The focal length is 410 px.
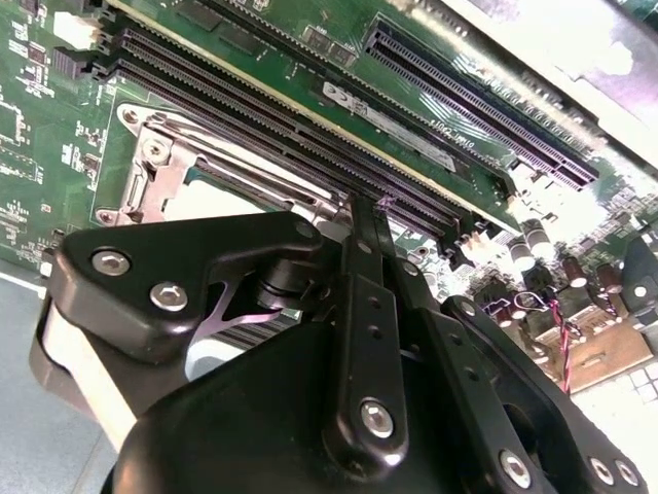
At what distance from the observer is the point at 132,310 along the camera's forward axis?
0.218 feet

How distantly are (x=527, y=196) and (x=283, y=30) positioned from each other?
4.13 inches

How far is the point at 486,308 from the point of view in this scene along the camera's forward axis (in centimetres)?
18.3

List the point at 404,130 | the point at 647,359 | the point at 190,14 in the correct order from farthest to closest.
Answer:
the point at 647,359 → the point at 404,130 → the point at 190,14

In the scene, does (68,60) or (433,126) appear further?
(433,126)

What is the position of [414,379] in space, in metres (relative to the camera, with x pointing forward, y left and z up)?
(0.085, -0.018, -0.028)

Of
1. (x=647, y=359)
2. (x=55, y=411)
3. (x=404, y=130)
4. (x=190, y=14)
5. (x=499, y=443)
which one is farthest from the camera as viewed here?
(x=55, y=411)

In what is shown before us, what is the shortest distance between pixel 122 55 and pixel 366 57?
0.08m

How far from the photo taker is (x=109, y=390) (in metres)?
0.07

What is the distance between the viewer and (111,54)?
122mm

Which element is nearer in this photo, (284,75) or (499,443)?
(499,443)

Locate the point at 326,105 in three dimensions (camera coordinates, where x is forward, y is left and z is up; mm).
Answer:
(109, 0, 37)

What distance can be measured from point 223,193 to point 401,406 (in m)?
0.11

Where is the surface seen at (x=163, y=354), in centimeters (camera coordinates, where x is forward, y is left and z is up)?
(7.1, 2.9, -1.9)

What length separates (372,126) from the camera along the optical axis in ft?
0.38

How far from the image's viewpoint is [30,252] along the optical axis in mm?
201

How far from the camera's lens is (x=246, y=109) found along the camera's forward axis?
0.14 metres

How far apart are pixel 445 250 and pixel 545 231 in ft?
0.14

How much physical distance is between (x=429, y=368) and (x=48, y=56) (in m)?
0.15

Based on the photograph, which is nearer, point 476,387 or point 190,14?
point 476,387

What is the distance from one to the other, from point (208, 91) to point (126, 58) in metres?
0.03

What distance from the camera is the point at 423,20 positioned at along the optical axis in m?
0.12

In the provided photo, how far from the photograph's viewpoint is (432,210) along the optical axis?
15.4cm
